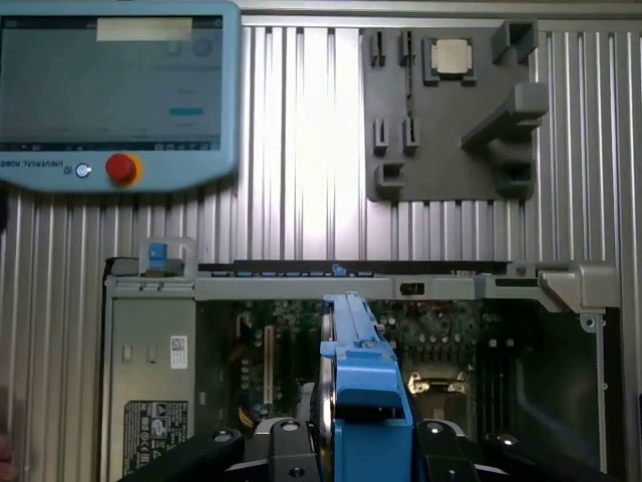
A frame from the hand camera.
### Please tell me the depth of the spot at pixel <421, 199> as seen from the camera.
The spot at pixel <421, 199> has a depth from the camera of 0.483 meters.

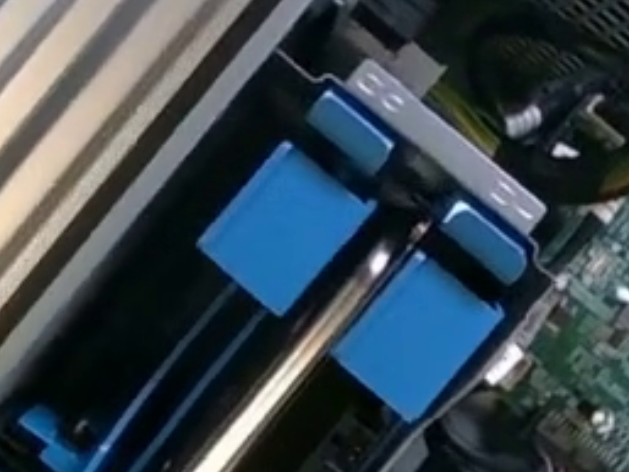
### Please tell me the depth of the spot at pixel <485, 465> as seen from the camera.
The spot at pixel <485, 465> has a depth from the camera of 0.306 meters.

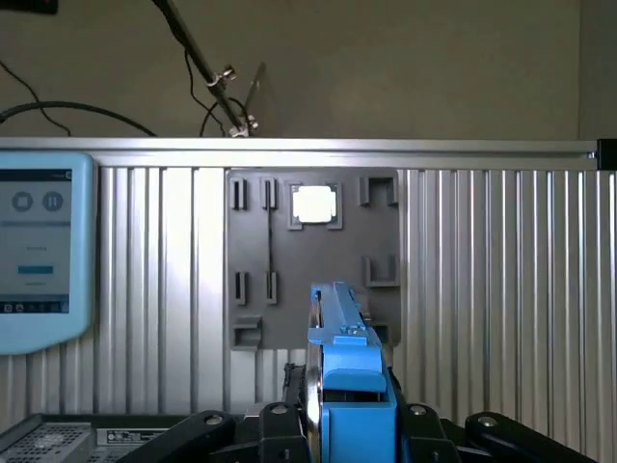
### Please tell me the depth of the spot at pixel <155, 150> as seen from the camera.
The spot at pixel <155, 150> has a depth from the camera of 0.468 meters.

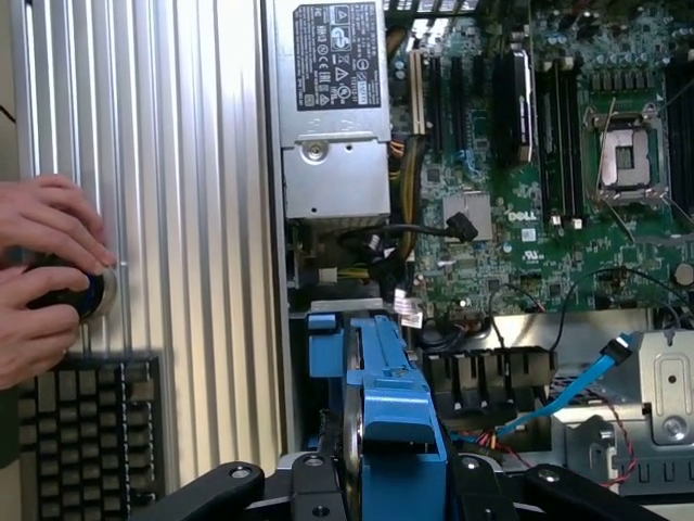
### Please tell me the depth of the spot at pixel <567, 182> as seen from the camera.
The spot at pixel <567, 182> has a depth from the camera of 0.390 meters.

